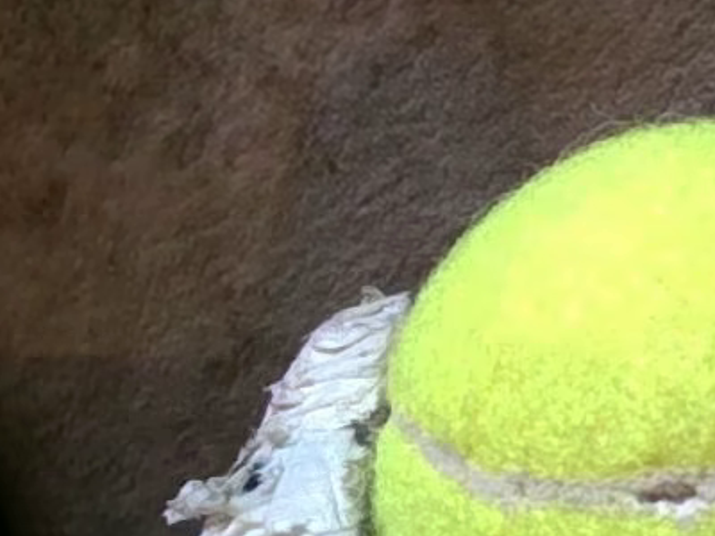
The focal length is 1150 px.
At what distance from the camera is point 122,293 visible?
0.53m

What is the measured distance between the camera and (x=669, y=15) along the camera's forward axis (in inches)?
17.82

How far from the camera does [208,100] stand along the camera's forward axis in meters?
0.51

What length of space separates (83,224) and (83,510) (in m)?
0.13

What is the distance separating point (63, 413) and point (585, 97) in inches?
10.63

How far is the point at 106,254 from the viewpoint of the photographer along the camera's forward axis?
0.53m

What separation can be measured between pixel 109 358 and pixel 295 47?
0.16 m

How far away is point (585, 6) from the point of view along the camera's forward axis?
461 millimetres

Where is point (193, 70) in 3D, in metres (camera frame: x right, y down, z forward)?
(-0.062, -0.078, 0.505)

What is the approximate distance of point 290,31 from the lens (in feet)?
1.62

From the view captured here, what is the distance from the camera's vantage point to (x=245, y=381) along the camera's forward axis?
52.3cm

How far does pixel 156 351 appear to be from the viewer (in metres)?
0.53

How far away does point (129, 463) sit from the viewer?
1.787ft

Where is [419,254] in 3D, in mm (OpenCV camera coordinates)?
(27, -5, 494)

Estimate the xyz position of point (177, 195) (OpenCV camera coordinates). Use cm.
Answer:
(-7.2, -2.8, 51.6)
